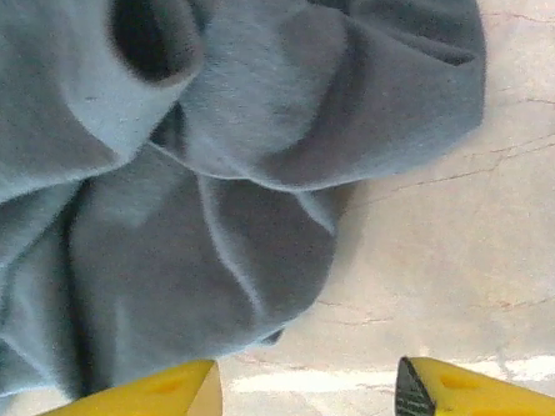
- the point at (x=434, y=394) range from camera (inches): 3
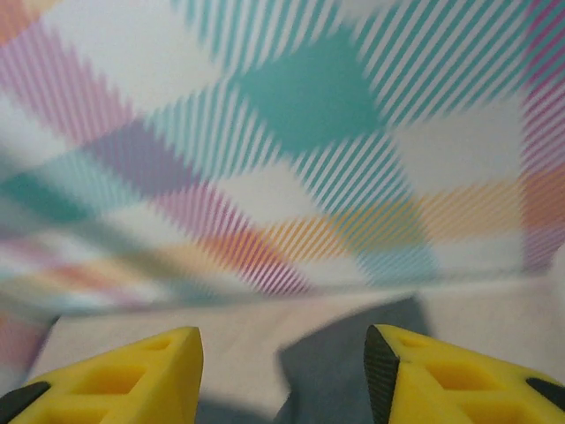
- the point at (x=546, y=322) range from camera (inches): 14
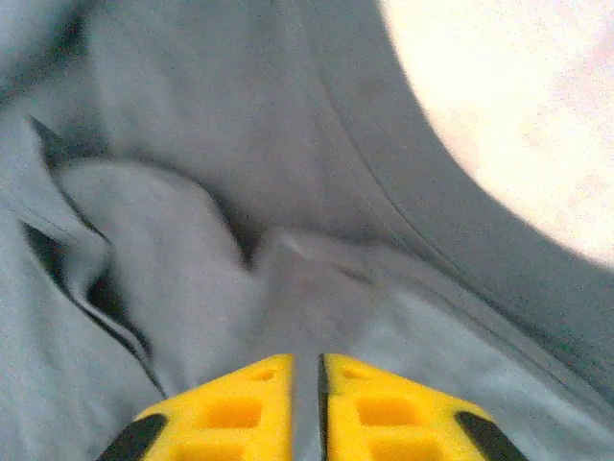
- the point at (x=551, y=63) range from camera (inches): 4
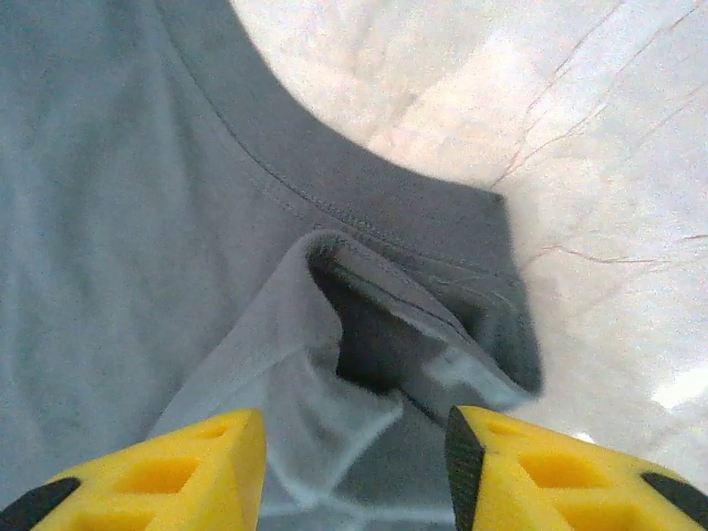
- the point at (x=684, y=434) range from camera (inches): 5
